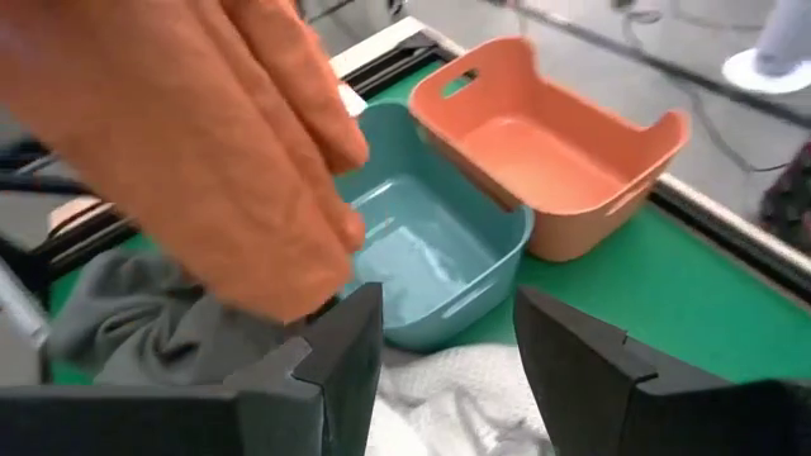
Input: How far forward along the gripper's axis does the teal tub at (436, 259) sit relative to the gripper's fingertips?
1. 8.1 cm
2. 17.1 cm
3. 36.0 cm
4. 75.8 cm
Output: 3
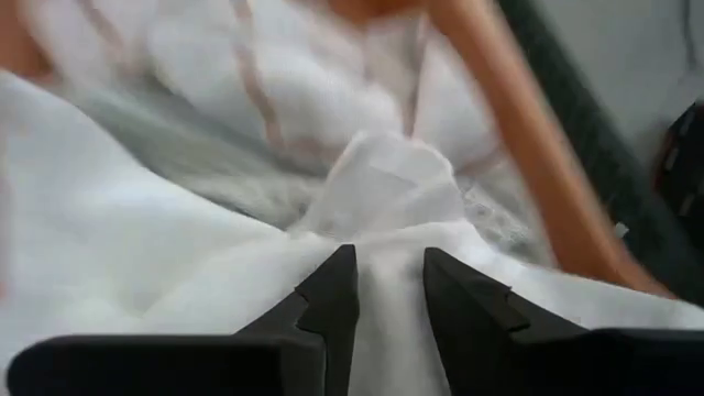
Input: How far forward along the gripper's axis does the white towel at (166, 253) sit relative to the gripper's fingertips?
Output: 0.9 cm
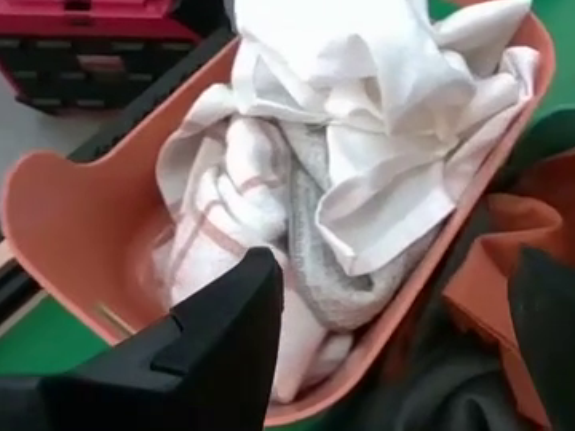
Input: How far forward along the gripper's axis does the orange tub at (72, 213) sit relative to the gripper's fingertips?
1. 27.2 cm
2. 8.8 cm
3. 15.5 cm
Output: 3
